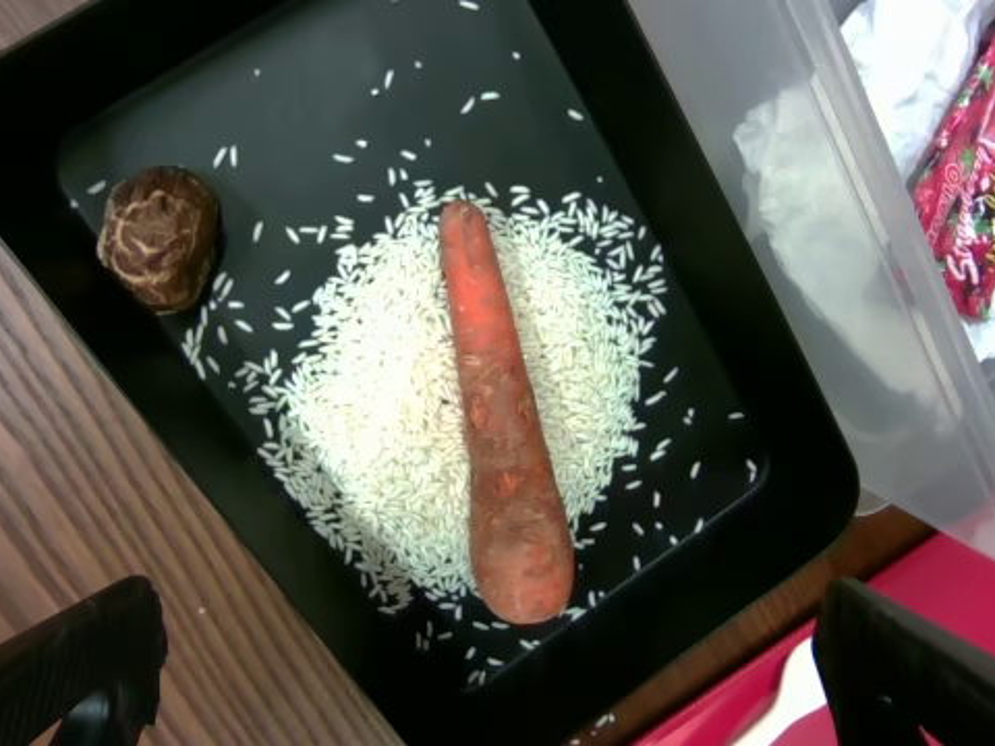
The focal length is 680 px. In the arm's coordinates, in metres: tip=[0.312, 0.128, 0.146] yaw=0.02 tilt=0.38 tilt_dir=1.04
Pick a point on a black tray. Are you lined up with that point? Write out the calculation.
Black tray: pixel (123, 94)
Spot straight below the gripper: (406, 415)
Error right in the picture ~ -0.088 m
Error up in the picture ~ 0.105 m
Picture right, in the arm's axes = (cos(yaw), sin(yaw)) = (cos(0.02), sin(0.02)) = (1.000, 0.020)
Picture up, in the arm's axes = (-sin(yaw), cos(yaw)) = (-0.020, 1.000)
Move = error right * picture right + error up * picture up = -0.088 * (1.000, 0.020) + 0.105 * (-0.020, 1.000) = (-0.090, 0.103) m
Target = tip + move = (0.312, 0.128) + (-0.090, 0.103) = (0.222, 0.231) m
Distance to move = sqrt((-0.090)**2 + 0.103**2) = 0.137 m
Lined up (within 0.02 m)? 0.137 >= 0.02, so no
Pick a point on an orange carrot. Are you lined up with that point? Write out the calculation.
Orange carrot: pixel (523, 560)
Spot straight below the gripper: (406, 415)
Error right in the picture ~ 0.036 m
Error up in the picture ~ -0.045 m
Picture right, in the arm's axes = (cos(yaw), sin(yaw)) = (cos(0.02), sin(0.02)) = (1.000, 0.020)
Picture up, in the arm's axes = (-sin(yaw), cos(yaw)) = (-0.020, 1.000)
Move = error right * picture right + error up * picture up = 0.036 * (1.000, 0.020) + (-0.045) * (-0.020, 1.000) = (0.037, -0.044) m
Target = tip + move = (0.312, 0.128) + (0.037, -0.044) = (0.349, 0.084) m
Distance to move = sqrt(0.037**2 + (-0.044)**2) = 0.057 m
Lined up (within 0.02 m)? 0.057 >= 0.02, so no
